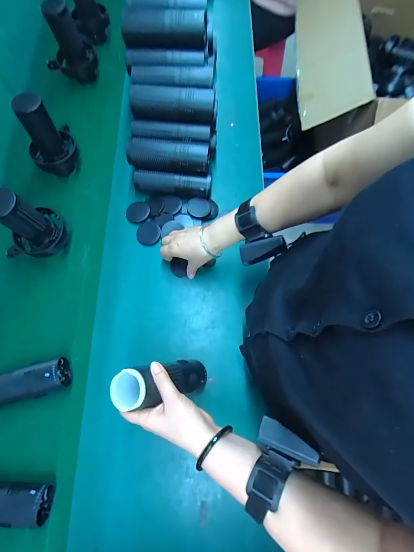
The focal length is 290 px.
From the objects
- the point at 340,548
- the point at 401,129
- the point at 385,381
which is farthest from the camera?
the point at 401,129

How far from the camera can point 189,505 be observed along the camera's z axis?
1.527 feet

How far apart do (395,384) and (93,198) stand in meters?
0.76

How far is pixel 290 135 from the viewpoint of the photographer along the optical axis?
129.6cm

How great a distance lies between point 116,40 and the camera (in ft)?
2.66

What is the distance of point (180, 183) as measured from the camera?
0.61 m

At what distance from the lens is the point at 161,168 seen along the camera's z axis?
59.6 cm

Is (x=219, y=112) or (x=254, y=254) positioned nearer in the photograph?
(x=254, y=254)

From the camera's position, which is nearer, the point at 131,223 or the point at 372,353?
the point at 372,353

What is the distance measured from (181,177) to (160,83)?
0.18m

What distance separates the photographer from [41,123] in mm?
567

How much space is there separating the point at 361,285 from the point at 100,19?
1014 millimetres

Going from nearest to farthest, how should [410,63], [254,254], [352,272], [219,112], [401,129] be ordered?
[352,272] → [401,129] → [254,254] → [219,112] → [410,63]

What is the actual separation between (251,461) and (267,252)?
0.27m

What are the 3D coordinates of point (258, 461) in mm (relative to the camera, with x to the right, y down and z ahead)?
(56, 203, 317)

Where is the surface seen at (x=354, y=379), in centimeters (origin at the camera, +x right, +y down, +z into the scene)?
(9.3, 6.5, 18.2)

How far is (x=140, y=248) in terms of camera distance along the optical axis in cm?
60.7

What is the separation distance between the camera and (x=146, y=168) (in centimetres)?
60.0

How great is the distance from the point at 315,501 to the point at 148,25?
824mm

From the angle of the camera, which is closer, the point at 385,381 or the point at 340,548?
the point at 385,381

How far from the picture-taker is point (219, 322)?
0.56 meters

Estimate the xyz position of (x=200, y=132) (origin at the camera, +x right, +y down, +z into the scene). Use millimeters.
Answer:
(-13, -293, 591)

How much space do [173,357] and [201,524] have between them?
0.861 ft
